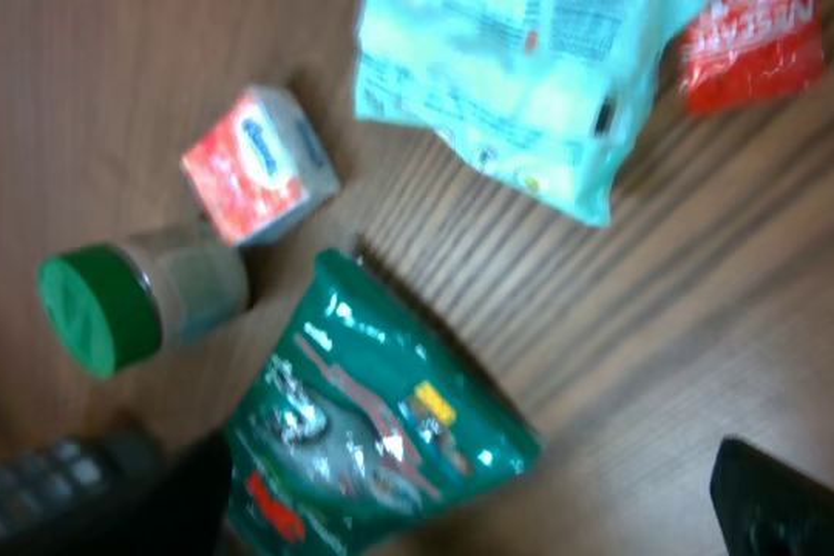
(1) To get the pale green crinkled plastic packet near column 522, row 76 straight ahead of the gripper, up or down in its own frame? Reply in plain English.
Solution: In the gripper's own frame, pointing straight at the pale green crinkled plastic packet near column 522, row 76 requires the gripper to move up.
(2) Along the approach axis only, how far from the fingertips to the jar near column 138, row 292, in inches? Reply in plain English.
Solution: The forward distance from the fingertips along the gripper's axis to the jar near column 138, row 292 is 5.8 in.
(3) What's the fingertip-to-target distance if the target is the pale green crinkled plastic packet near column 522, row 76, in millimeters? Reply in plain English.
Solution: The gap between the jaw tips and the pale green crinkled plastic packet near column 522, row 76 is about 113 mm.
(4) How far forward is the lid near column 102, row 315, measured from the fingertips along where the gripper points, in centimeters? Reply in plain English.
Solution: The forward distance from the fingertips along the gripper's axis to the lid near column 102, row 315 is 13.2 cm.
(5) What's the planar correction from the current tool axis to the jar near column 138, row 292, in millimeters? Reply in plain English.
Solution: The alignment correction needed for the jar near column 138, row 292 in the gripper's own frame is 166 mm left and 38 mm down.
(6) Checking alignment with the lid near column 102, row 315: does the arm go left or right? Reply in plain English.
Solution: To bring the tool in line with the lid near column 102, row 315, nudge it left.
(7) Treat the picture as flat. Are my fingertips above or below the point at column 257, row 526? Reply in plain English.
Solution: In the picture, the fingertips are above the point at column 257, row 526.
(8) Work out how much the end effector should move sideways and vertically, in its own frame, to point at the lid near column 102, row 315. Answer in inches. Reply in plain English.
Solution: The in-plane displacement from the gripper axis to the lid near column 102, row 315 amounts to 6.9 in left and 1.7 in down.
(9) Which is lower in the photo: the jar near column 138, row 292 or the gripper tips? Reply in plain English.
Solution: In the photo, the gripper tips appear lower than the jar near column 138, row 292.
